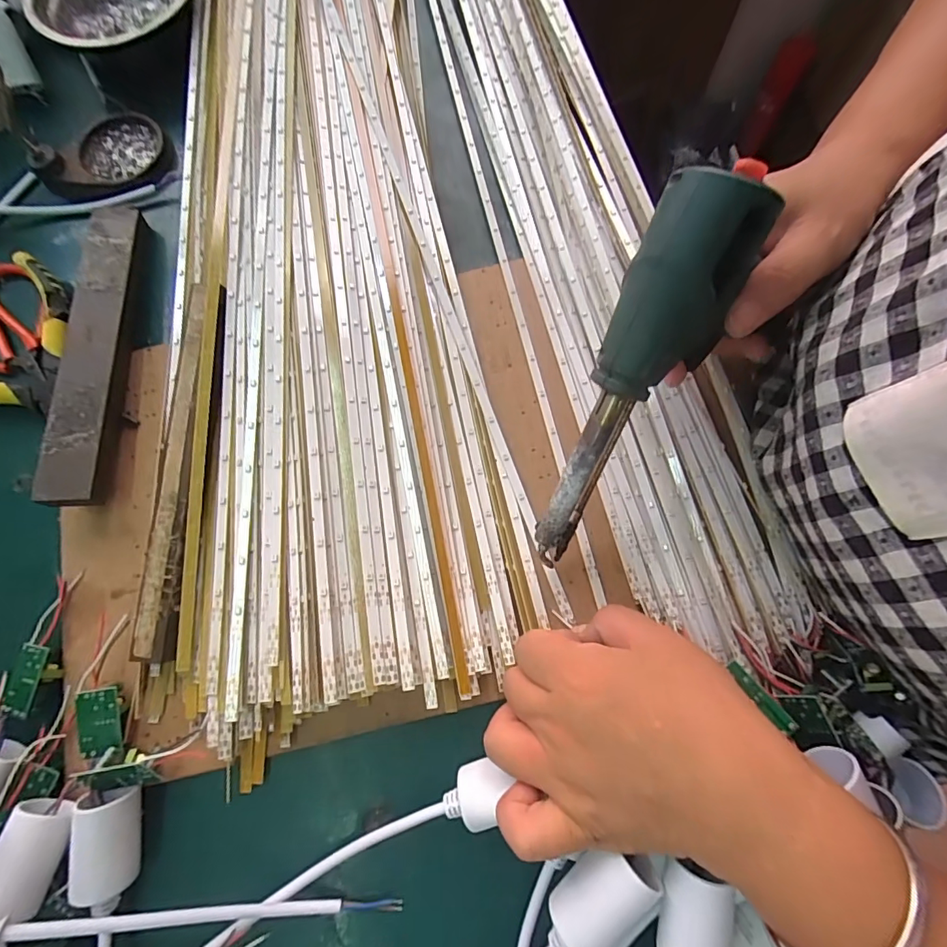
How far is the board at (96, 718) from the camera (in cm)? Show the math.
Endpoints: (99, 688), (98, 758)
True span ~ 3.7 cm
Apparent span = sqrt((99 - 98)**2 + (758 - 688)**2) = 70 px
Focal length ~ 460 px
Distance = focal length * true span / apparent span = 460 * 3.7 / 70 = 24.3 cm
